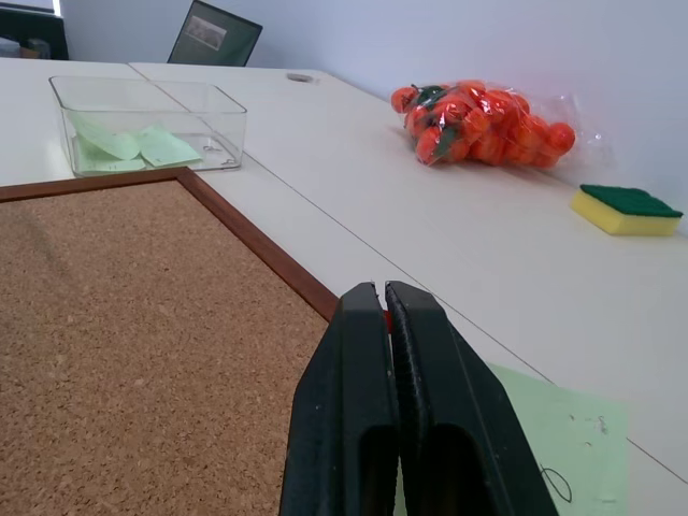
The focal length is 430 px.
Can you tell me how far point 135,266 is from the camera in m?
0.241

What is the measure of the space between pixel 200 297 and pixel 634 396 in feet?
0.849

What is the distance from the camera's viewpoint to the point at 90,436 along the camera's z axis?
0.504ft

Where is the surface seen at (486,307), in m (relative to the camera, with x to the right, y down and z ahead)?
(0.103, 0.036, 0.297)

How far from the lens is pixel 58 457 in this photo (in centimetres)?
14.6

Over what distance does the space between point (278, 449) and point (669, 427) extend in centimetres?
22.0

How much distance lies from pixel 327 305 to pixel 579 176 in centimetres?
53.4

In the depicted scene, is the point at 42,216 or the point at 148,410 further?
the point at 42,216

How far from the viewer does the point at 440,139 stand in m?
0.504

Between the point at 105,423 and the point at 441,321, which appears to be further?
the point at 105,423

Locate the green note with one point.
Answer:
[549, 429]

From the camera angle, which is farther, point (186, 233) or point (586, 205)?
point (586, 205)

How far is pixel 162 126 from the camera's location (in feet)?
1.163

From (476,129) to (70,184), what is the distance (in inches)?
16.88

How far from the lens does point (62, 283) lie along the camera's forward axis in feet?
0.712

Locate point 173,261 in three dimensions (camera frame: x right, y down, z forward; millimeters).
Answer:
(-98, 3, 250)

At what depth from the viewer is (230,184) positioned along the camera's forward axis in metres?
0.386

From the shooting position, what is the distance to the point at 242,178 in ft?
1.310
